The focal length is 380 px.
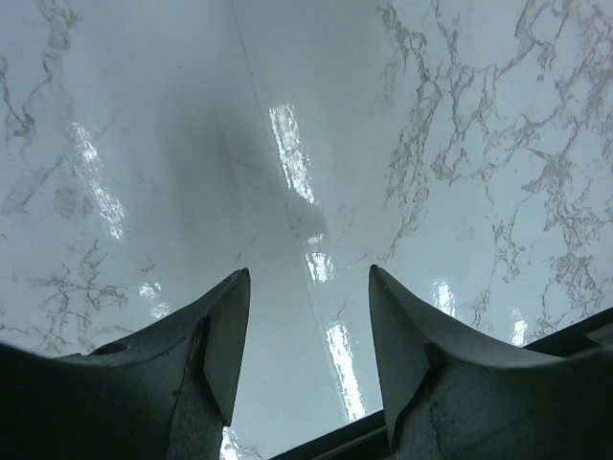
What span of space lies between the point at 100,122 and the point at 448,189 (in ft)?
0.513

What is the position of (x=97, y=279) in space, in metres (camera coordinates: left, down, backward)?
(0.088, 0.020, -0.153)

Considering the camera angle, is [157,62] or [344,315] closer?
[157,62]

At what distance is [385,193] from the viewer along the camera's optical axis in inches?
7.05

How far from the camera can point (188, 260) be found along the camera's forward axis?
16.1 centimetres

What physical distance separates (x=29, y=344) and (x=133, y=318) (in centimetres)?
4.1

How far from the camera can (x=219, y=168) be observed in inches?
6.01

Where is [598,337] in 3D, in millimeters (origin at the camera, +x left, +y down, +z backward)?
(-215, 80, -279)

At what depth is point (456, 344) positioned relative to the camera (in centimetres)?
7.7

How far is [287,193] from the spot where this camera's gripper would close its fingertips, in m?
0.040

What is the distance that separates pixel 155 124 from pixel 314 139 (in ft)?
0.207

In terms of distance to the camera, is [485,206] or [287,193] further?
[485,206]

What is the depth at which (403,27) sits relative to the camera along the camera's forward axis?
156mm

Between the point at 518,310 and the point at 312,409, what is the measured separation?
0.463ft

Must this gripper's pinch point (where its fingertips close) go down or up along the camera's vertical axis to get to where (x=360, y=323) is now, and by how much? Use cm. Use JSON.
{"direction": "down", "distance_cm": 3.0}

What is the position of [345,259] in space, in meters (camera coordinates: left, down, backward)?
(-0.016, 0.014, -0.184)

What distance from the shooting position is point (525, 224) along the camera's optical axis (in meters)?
0.212

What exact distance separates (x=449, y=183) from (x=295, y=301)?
9.7 cm

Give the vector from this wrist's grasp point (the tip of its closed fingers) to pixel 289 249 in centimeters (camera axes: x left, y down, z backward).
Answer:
(0.9, -1.0, -2.5)

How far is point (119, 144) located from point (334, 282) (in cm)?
11.2

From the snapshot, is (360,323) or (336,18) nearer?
(336,18)

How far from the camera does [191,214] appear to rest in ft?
0.509

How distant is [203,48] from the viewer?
137mm

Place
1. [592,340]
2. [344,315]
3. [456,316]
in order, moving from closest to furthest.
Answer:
[344,315]
[456,316]
[592,340]

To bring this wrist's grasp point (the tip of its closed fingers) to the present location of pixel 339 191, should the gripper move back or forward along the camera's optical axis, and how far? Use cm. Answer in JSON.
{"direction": "forward", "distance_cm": 2.2}

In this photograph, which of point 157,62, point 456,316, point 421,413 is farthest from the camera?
point 456,316

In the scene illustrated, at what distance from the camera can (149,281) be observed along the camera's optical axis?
159 mm
